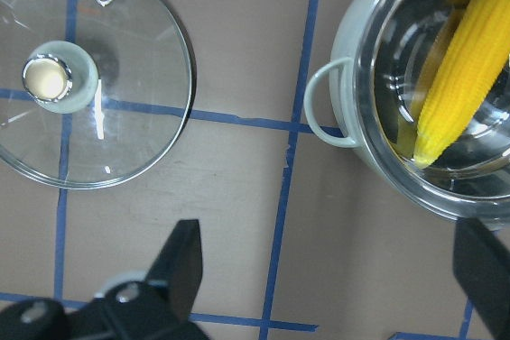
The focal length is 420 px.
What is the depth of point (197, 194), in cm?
46.3
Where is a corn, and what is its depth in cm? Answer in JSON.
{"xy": [469, 67], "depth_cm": 36.5}
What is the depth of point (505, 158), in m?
0.395
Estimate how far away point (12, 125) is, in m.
0.442
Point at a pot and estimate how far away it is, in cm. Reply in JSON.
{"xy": [360, 50], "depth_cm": 30.7}
